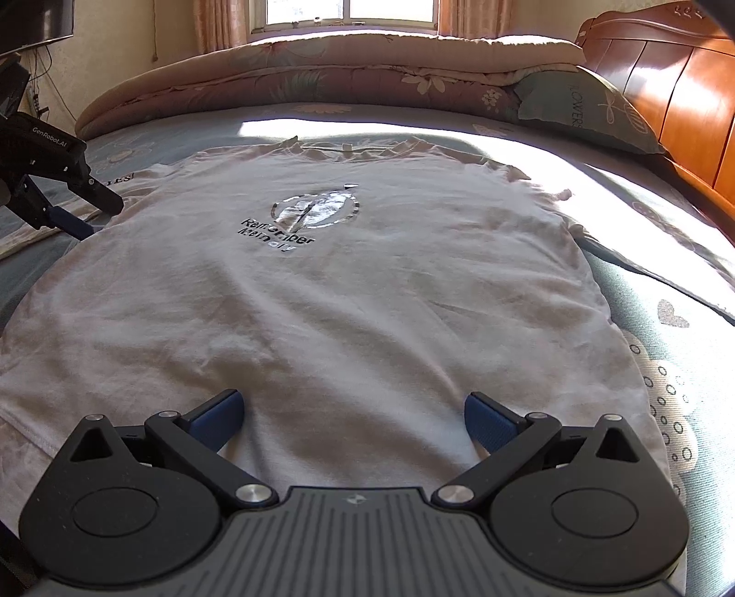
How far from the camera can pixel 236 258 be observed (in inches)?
9.03

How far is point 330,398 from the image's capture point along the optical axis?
0.149 meters

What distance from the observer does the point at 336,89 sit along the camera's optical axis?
0.787 metres

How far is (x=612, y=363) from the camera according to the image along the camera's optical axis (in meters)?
0.158

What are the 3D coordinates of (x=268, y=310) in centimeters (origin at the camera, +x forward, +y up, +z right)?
(18.9, 0.3, -4.8)

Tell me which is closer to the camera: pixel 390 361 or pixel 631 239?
pixel 390 361

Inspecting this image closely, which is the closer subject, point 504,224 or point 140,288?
point 140,288

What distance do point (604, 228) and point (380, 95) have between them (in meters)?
0.727

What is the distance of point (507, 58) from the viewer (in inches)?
26.13

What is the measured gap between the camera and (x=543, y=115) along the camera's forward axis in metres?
0.620

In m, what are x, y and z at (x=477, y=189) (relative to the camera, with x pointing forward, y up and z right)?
(0.325, 0.132, 0.128)

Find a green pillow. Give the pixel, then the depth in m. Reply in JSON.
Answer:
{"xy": [584, 110], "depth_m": 0.576}

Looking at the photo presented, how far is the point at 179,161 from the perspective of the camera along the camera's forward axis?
0.430m

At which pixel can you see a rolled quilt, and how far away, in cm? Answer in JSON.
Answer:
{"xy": [322, 69], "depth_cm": 77.4}

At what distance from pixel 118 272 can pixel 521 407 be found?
0.288 metres

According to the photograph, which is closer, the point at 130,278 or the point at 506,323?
the point at 506,323

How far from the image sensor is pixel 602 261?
0.239m

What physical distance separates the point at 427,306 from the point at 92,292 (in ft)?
0.799

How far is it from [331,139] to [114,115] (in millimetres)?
1089
